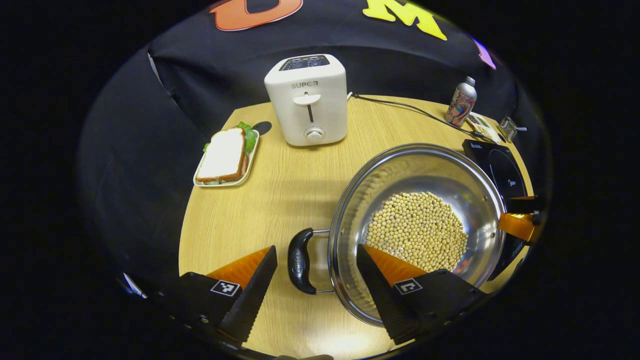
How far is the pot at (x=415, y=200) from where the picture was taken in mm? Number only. 206
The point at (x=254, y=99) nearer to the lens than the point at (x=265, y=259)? nope
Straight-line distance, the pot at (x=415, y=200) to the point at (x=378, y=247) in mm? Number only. 96
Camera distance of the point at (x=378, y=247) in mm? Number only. 182
